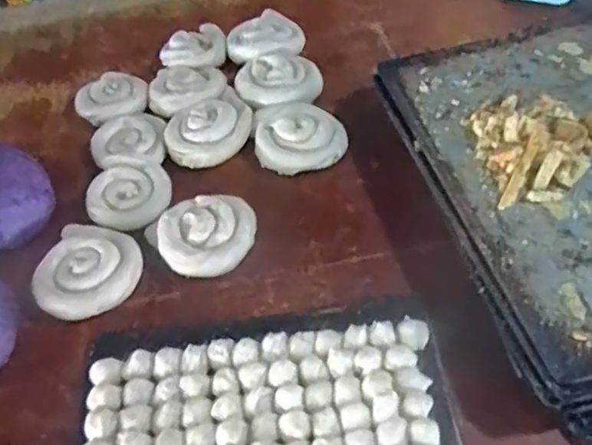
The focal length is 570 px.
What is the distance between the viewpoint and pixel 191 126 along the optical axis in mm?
732

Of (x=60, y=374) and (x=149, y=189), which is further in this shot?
(x=149, y=189)

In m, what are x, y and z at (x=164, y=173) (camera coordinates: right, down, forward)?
(-0.163, -0.060, 0.711)

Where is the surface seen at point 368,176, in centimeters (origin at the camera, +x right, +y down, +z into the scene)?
(8.8, -5.6, 69.9)

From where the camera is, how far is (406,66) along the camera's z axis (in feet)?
2.40

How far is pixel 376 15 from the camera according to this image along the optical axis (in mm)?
907

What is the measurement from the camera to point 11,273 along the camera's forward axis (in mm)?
640

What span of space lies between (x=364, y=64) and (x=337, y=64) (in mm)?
39

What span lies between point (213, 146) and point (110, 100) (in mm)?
189

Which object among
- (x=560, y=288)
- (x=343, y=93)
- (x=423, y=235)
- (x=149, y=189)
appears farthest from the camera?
(x=343, y=93)

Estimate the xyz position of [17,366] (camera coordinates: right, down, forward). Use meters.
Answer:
(-0.279, 0.144, 0.574)

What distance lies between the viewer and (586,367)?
457 mm

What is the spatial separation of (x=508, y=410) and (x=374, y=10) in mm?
656

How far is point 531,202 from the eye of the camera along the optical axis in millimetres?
570

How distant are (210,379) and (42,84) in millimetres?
580

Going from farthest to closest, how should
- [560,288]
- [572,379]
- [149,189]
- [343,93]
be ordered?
[343,93], [149,189], [560,288], [572,379]

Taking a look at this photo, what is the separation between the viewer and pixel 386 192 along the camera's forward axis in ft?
2.22

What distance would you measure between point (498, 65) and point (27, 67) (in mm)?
705

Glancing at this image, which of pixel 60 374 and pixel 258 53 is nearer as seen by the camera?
pixel 60 374

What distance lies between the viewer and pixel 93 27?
0.97m

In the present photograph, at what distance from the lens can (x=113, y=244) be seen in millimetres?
627

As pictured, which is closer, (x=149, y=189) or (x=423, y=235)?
(x=423, y=235)

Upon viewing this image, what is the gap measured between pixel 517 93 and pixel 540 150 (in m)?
0.13
